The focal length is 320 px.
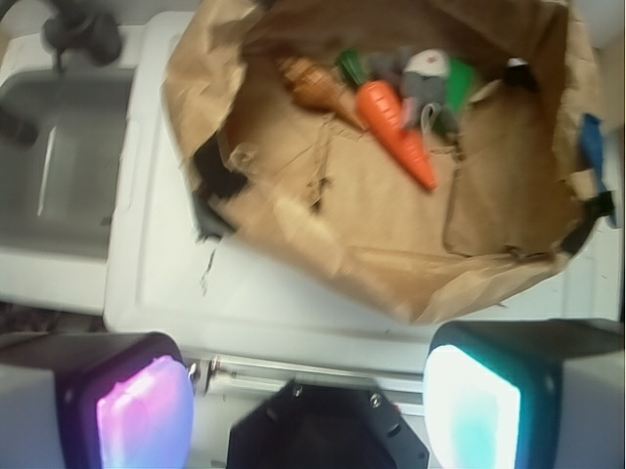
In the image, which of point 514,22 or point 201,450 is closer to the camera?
point 514,22

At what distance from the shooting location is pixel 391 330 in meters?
0.265

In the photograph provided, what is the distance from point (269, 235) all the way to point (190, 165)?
53 mm

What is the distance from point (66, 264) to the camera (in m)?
0.290

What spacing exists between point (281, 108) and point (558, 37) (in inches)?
7.73

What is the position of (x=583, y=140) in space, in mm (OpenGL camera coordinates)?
(153, 53, -158)

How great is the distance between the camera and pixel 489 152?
10.16 inches

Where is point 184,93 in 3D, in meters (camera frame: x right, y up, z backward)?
(-0.057, 0.074, -0.160)

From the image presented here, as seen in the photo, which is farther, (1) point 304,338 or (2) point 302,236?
(1) point 304,338

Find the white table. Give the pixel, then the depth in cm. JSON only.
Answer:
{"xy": [156, 275], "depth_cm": 27.3}

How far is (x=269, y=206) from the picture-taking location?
0.471ft

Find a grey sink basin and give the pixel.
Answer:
[59, 186]

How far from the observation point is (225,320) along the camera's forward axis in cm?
26.9

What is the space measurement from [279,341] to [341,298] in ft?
0.207

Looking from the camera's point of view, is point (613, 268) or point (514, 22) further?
point (613, 268)

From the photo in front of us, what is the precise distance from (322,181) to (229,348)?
0.158m

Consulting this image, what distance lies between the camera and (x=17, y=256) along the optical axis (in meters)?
0.295

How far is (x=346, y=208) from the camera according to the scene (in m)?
0.260

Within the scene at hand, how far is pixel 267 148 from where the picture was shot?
26.5 centimetres
